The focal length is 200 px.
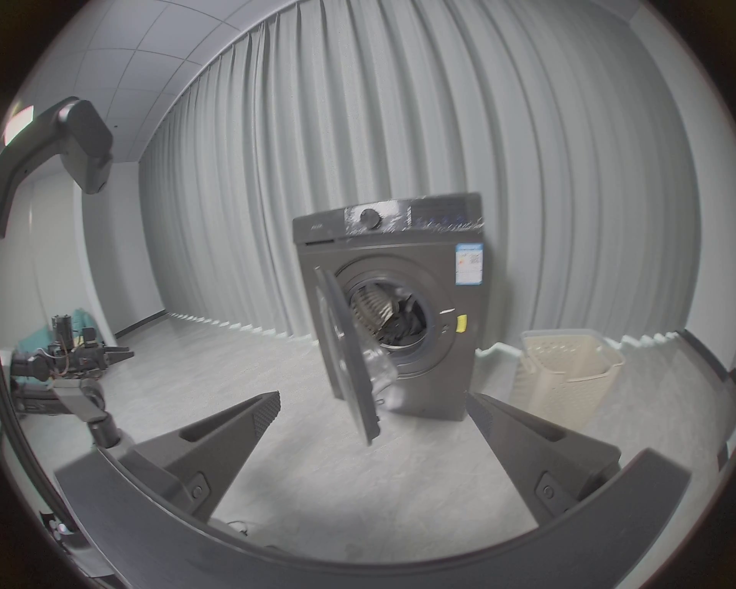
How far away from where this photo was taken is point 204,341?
163.0 cm

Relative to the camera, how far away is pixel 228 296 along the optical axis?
174.0 centimetres

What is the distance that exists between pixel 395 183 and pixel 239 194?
1.20 metres

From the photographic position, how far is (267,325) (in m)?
1.67

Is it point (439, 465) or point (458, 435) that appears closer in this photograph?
point (439, 465)

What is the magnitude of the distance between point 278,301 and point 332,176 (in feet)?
3.16

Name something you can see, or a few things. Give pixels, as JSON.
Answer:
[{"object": "drum", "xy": [387, 313]}]

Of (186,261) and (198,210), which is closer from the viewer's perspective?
(198,210)

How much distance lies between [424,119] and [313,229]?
0.83m

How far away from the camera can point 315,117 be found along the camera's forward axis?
0.94 meters

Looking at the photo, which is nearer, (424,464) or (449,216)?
(449,216)

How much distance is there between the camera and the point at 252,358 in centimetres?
132.0

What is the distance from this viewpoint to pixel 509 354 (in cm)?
101.3

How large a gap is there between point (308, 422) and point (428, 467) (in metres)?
0.54

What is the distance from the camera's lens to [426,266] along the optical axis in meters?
0.53

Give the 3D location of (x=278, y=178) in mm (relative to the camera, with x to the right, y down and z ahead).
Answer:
(-586, -758, 1138)

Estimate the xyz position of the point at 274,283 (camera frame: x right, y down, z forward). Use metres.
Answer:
(-0.694, -0.076, 1.403)

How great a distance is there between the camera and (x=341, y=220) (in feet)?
1.87
